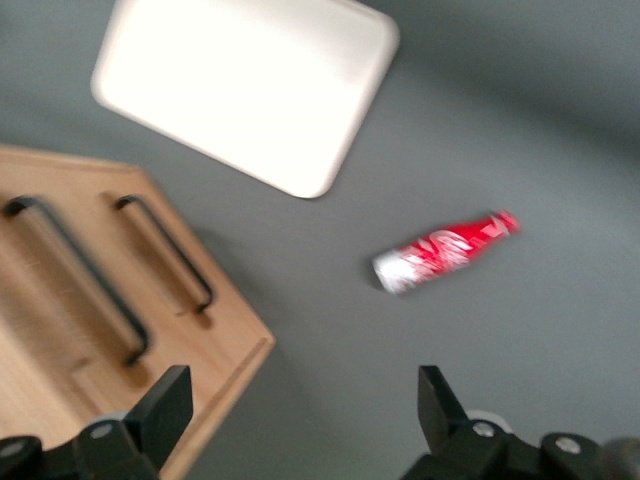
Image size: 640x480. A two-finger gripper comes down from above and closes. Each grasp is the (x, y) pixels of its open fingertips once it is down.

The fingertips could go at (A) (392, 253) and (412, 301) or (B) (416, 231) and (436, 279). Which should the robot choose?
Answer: B

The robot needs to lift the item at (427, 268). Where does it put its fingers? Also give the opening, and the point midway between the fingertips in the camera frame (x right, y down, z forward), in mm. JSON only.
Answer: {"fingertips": [[435, 224], [456, 268]], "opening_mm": 68, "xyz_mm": [167, 8, 532]}

